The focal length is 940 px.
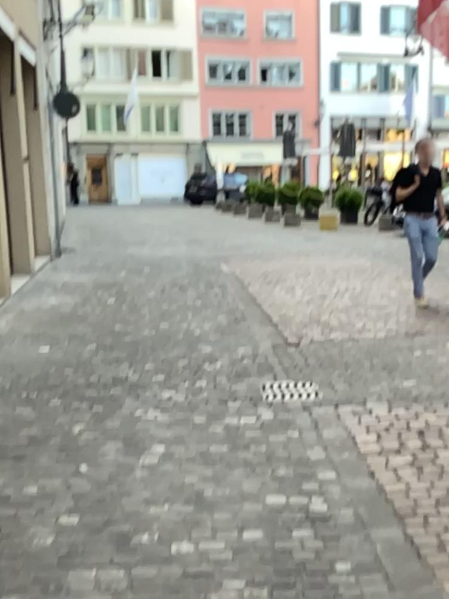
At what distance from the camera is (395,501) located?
3857 millimetres

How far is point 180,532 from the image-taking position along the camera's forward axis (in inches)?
141

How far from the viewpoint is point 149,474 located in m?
4.15

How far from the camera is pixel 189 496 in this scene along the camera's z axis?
393cm

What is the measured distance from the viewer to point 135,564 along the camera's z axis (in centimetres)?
331

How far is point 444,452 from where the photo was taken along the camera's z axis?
432cm

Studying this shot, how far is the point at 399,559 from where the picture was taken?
10.8 feet
